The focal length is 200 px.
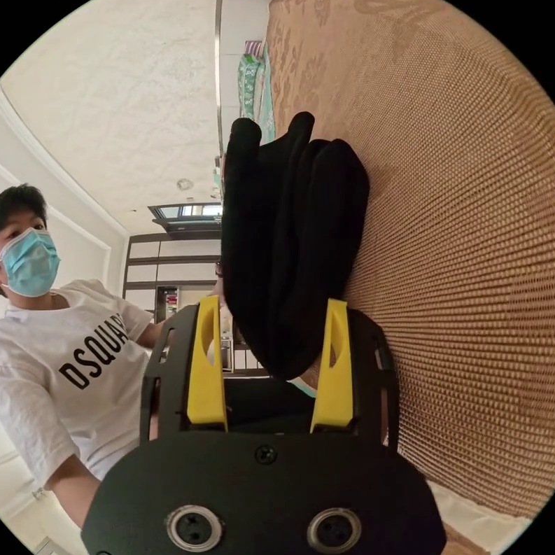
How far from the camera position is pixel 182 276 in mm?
3125

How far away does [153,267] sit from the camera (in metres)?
3.072

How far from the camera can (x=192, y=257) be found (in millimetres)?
3220

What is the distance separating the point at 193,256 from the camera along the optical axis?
322.7 cm
